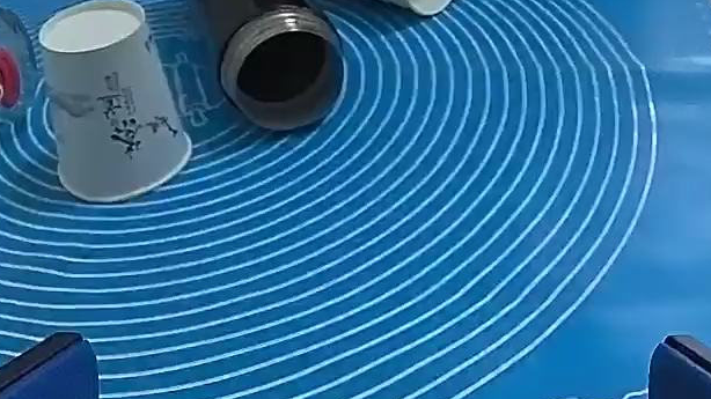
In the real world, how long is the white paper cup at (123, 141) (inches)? 4
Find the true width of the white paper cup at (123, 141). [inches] 2
